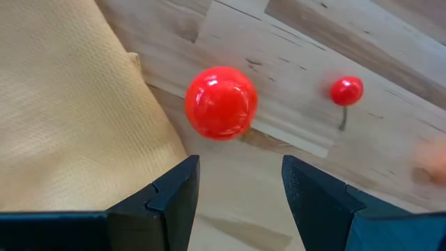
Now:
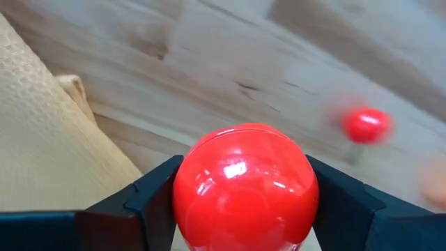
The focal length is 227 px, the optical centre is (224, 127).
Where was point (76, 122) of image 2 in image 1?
[134, 84]
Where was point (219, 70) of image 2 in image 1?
[233, 50]
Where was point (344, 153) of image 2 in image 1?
[333, 119]
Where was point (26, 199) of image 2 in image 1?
[90, 145]
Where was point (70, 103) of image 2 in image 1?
[132, 70]
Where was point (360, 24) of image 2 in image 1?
[331, 16]
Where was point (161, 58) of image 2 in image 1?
[193, 41]
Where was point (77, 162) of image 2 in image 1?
[129, 117]
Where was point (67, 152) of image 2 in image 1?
[124, 108]
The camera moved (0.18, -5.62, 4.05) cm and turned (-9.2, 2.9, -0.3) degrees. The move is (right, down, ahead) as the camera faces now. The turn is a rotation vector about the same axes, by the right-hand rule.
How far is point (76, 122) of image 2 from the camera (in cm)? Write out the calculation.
Match in image 1: (134, 84)
Lens distortion: small
Corrected for the turn = (134, 84) rotated by (9.2, -2.9, 0.3) degrees = (116, 43)
Disparity in y = 43 - 122 = -79 px
Pixels from centre = 43 - 127 = -84 px
Depth = (focal length * move down - pixels from centre * move ahead) / disparity = (227 * (-5.62) - (-84) * 4.05) / (-79) = (-1275.74 - (-340.2)) / (-79) = -935.54 / (-79) = 11.8 cm
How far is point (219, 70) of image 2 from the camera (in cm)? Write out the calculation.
Match in image 1: (233, 50)
Lens distortion: small
Corrected for the turn = (233, 50) rotated by (9.2, -2.9, 0.3) degrees = (222, 7)
Disparity in y = 7 - 70 = -63 px
Pixels from centre = 7 - 127 = -120 px
Depth = (focal length * move down - pixels from centre * move ahead) / disparity = (227 * (-5.62) - (-120) * 4.05) / (-63) = (-1275.74 - (-486)) / (-63) = -789.74 / (-63) = 12.5 cm
